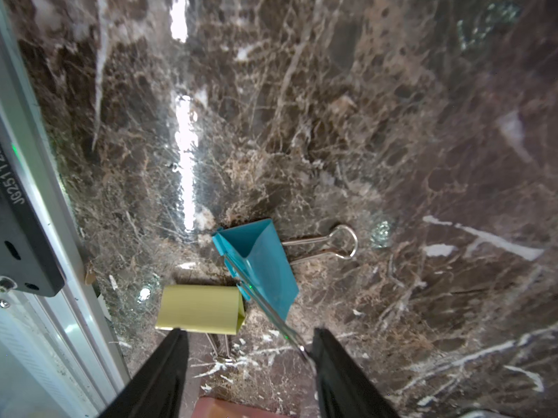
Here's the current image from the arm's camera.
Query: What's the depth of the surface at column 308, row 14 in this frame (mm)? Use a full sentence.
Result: The distance from the camera to the surface at column 308, row 14 comes out to 75 mm.
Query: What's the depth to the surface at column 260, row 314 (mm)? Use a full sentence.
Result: From the lens, the surface at column 260, row 314 is about 160 mm away.
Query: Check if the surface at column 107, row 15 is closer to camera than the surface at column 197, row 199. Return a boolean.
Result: True
